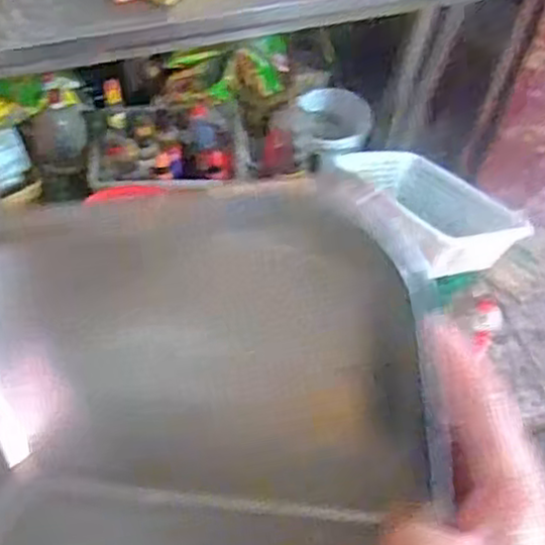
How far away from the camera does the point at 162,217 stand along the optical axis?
905 millimetres

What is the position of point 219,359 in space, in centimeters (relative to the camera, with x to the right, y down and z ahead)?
(-6.7, 10.8, 85.5)

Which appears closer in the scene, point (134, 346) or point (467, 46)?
point (134, 346)

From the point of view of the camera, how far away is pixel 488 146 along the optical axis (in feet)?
6.220

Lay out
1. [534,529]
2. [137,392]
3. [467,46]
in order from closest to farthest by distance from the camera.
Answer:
[534,529] < [137,392] < [467,46]

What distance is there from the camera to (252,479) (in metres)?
0.826

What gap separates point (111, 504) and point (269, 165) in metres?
1.239

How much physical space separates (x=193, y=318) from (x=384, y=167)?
0.921 meters

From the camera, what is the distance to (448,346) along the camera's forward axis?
13.90 inches

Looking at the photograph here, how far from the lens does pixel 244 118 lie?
5.743 ft

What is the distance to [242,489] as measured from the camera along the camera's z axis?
81.9 centimetres

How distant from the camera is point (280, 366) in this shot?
86.4cm

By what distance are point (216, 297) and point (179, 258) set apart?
65 mm

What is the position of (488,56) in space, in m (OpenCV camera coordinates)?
(0.473, -0.473, 1.763)

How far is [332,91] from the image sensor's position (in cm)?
190.2

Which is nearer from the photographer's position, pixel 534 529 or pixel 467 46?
pixel 534 529

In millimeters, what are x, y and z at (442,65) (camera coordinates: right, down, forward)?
(378, -465, 1786)

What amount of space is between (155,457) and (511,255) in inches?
59.18

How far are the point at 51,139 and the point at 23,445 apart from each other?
4.014 feet

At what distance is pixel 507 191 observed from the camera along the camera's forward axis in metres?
1.929

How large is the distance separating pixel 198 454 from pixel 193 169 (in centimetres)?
99.9

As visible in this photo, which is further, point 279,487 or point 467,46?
point 467,46

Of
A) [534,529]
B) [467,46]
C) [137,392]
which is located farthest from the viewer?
[467,46]
